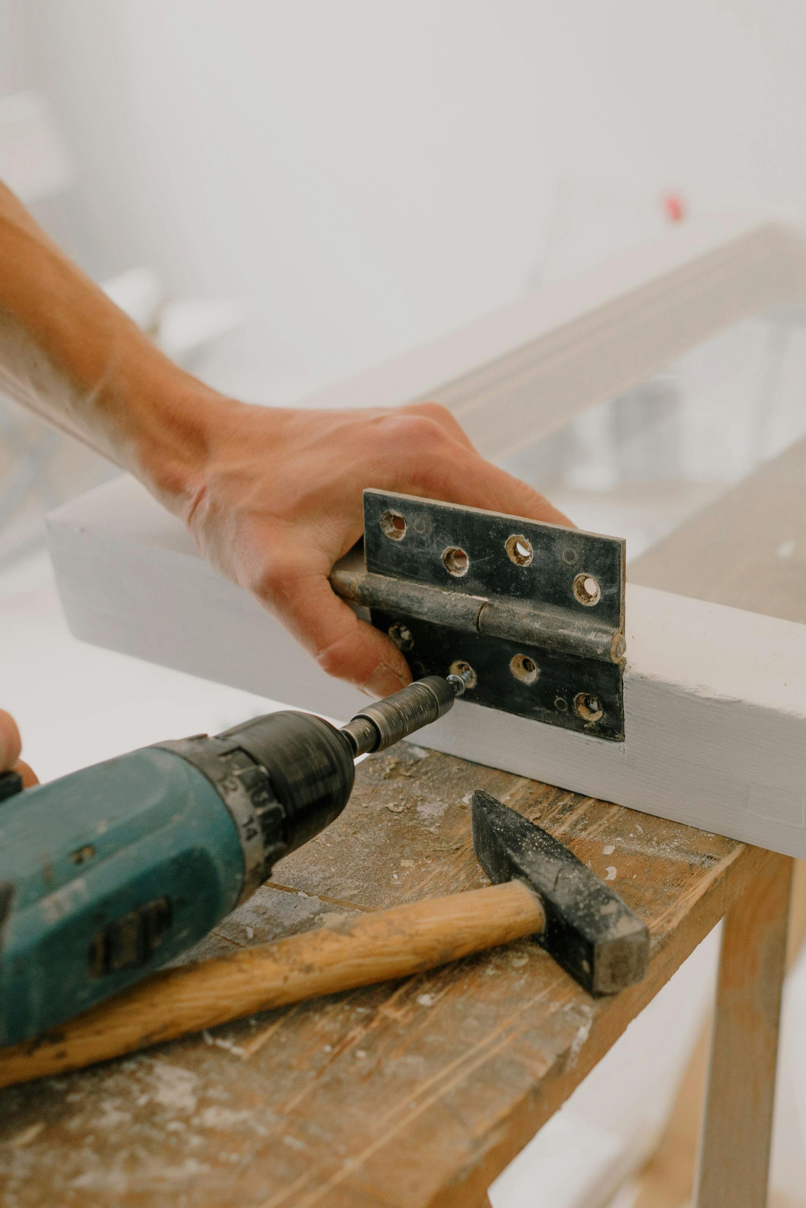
the black metal plate at x=504, y=582 to the surface at x=230, y=543 dist: 113 mm
sensor-to-hinge barrel distance: 571 mm
real distance the hammer head at x=562, y=899 to the hinge barrel at x=483, y=615: 107 mm
closer one (the black metal plate at x=504, y=582, the surface at x=56, y=941): The surface at x=56, y=941
